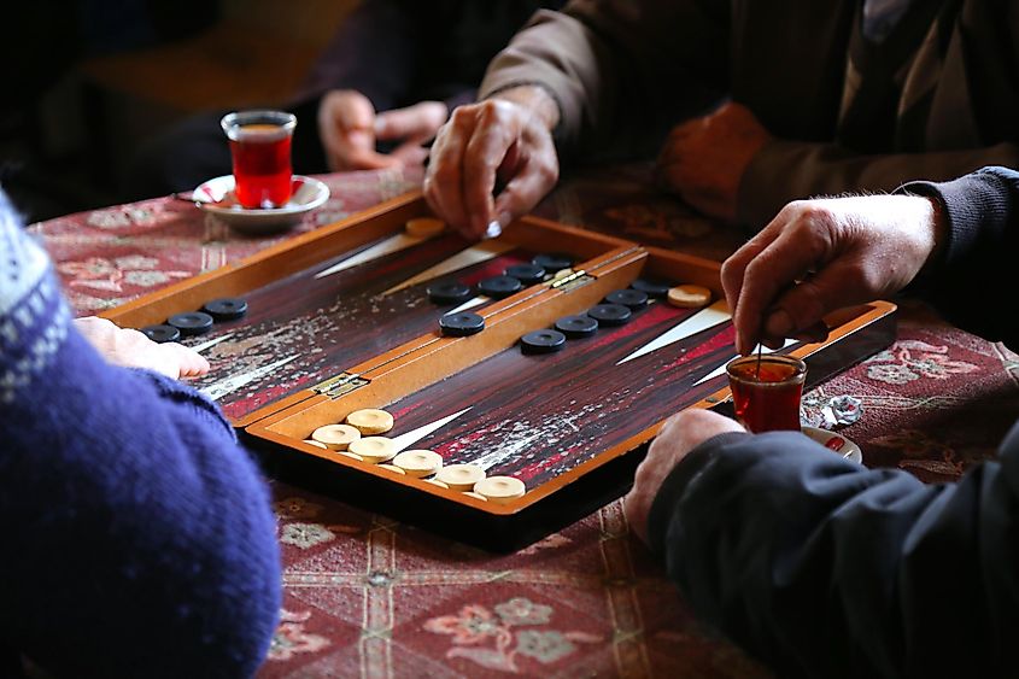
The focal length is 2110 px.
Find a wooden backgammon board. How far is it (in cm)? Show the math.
Location: (467, 386)
Opposite edges: (105, 314), (877, 350)
Apparent size = sqrt((877 - 105)^2 + (350 - 314)^2) = 773 px
Physical size: about 54.0 cm
Distance = focal length * physical size / apparent size = 2110 * 54.0 / 773 = 147.4 cm
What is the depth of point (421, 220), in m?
1.757
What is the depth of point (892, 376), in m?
1.450
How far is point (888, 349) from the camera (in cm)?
149.6
